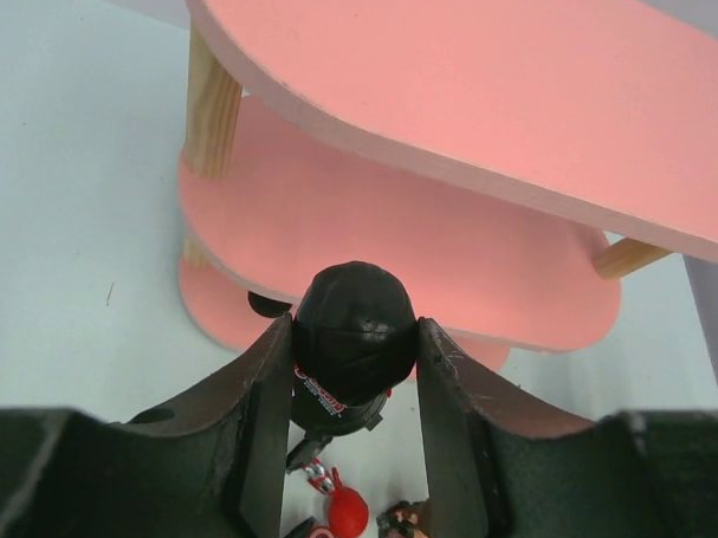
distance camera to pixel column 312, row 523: 40.0 cm
